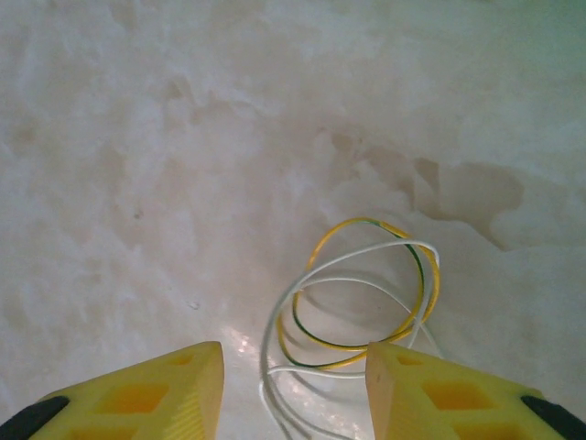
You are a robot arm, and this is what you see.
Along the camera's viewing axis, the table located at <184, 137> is eighteen centimetres out.
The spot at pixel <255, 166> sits seventeen centimetres from the camera.
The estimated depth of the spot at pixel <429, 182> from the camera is fourteen centimetres.
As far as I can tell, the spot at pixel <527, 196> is thirteen centimetres from the camera.
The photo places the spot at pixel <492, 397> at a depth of six centimetres.
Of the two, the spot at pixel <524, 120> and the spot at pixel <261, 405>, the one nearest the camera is the spot at pixel <524, 120>.
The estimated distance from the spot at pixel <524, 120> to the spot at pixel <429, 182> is four centimetres.
